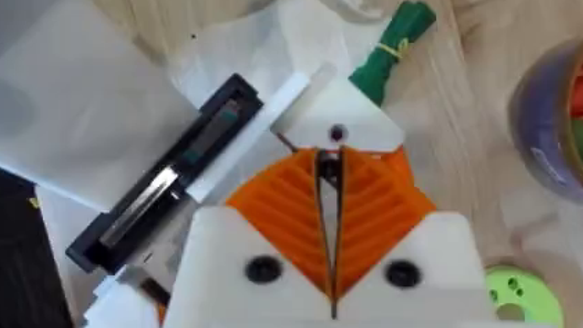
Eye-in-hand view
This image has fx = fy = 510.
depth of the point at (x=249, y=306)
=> 12.9 centimetres.
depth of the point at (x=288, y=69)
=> 40.6 centimetres.
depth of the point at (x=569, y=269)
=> 41.8 centimetres.
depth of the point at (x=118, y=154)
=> 18.7 centimetres.
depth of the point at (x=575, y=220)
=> 41.5 centimetres.
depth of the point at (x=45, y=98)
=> 15.1 centimetres.
